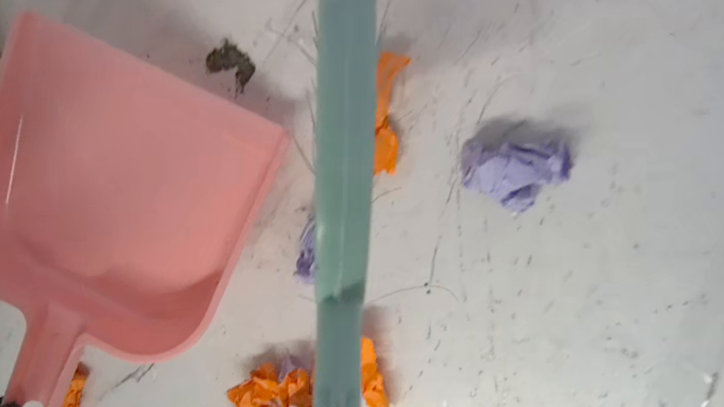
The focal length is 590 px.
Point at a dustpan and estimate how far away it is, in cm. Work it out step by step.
Location: (120, 173)
Edge pixels: (11, 400), (159, 69)
Apparent size = sqrt((159 - 11)**2 + (400 - 69)**2) = 363 px
Actual size ~ 17.2 cm
Depth = focal length * actual size / apparent size = 590 * 17.2 / 363 = 28.0 cm
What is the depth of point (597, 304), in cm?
24.3
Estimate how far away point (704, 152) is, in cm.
21.3
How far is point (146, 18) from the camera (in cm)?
33.3
